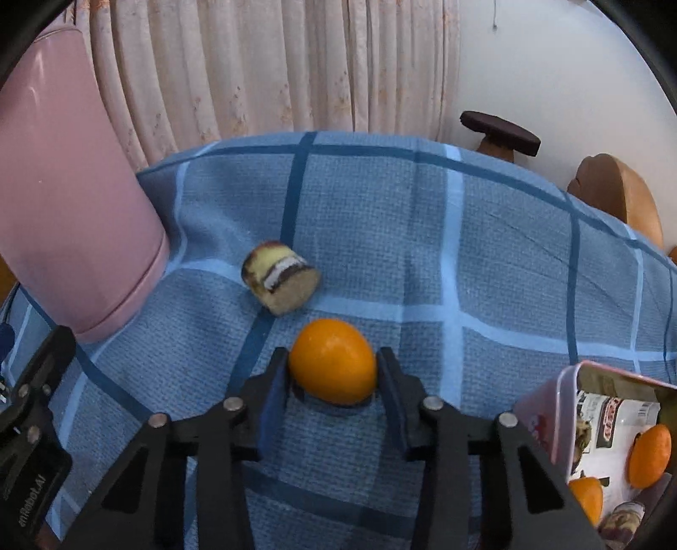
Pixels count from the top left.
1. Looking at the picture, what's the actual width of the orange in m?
approximately 0.038 m
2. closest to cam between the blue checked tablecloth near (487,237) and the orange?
the orange
